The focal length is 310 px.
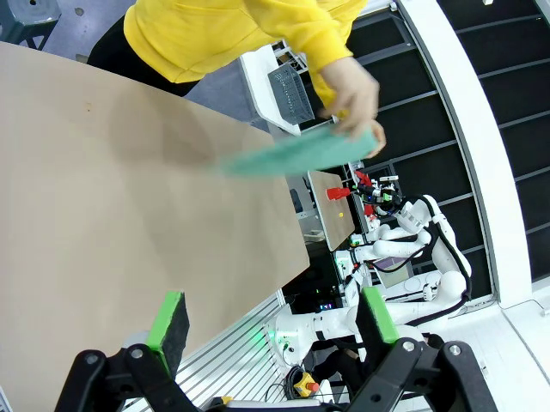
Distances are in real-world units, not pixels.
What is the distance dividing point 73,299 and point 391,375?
437 mm

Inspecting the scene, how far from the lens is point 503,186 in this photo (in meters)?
3.469

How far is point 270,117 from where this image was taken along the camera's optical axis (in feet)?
4.748

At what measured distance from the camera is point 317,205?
220.9 cm

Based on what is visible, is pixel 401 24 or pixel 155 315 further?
pixel 401 24

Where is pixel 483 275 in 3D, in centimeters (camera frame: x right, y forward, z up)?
(319.7, 393.8, -99.6)

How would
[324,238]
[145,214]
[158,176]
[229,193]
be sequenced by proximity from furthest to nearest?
1. [324,238]
2. [229,193]
3. [158,176]
4. [145,214]

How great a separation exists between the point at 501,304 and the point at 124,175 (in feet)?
16.200

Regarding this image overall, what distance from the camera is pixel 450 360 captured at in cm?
8.5

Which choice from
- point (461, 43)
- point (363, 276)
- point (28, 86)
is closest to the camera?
point (28, 86)

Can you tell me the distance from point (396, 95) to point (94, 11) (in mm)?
3945

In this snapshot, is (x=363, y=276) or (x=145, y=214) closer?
(x=145, y=214)

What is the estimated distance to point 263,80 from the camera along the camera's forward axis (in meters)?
1.509

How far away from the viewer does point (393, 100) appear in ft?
13.544

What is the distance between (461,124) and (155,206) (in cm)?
428.6

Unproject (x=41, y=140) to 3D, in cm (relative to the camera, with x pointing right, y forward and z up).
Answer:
(-35.5, 37.4, 10.8)

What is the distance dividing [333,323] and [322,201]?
1.401 meters

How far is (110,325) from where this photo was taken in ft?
1.349

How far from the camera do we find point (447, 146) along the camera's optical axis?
3.932 m

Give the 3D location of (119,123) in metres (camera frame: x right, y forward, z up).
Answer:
(-0.301, 0.542, 0.171)

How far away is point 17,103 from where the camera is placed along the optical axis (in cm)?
33.6

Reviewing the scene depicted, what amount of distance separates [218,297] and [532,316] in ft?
14.041

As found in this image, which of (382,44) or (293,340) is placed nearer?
(293,340)
